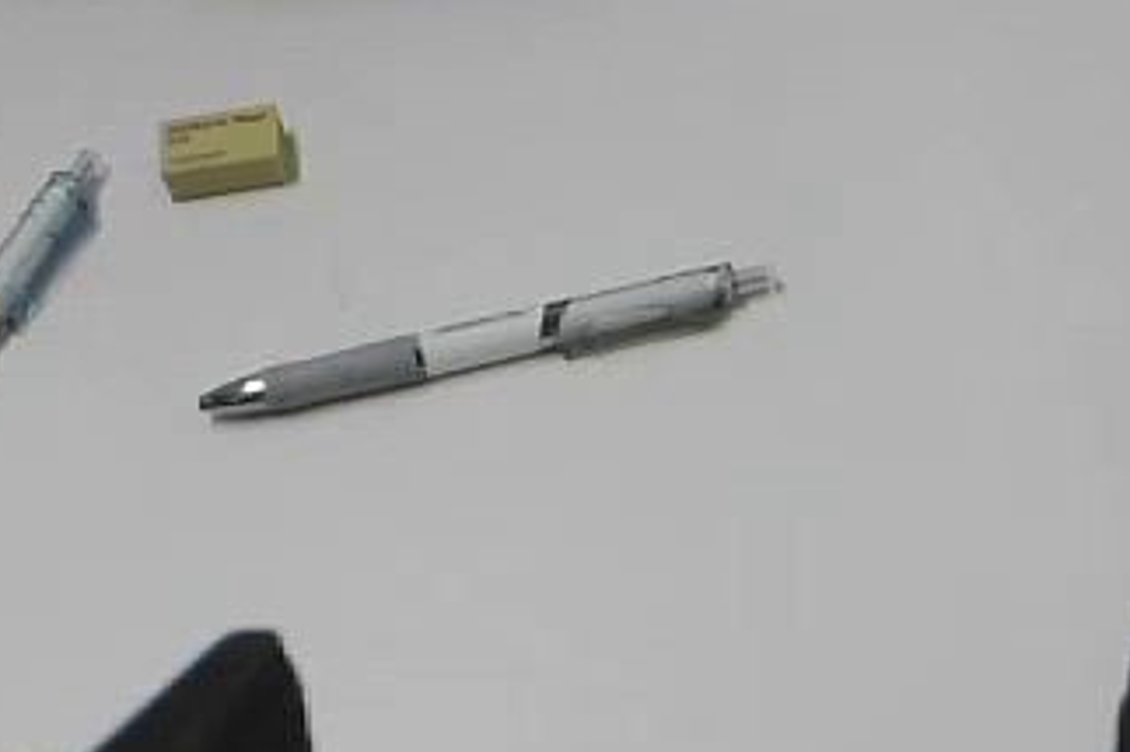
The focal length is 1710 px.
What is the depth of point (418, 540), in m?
0.398
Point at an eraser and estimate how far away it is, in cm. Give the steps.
Location: (236, 148)
Opposite edges: (163, 163), (291, 140)
Apparent size = √((291 - 163)² + (163 - 140)²) = 130 px
Physical size ≈ 3.4 cm
Depth = focal length · physical size / apparent size = 1710 · 3.4 / 130 = 44.7 cm
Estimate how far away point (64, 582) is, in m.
0.393
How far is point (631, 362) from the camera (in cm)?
42.9
